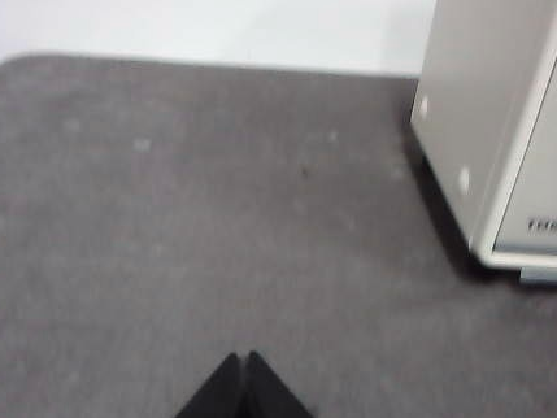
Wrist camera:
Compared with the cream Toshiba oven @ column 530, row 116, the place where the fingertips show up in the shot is lower.
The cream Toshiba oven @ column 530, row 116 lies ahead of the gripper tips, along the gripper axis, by 18.8 cm.
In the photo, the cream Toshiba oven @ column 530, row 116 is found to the right of the gripper.
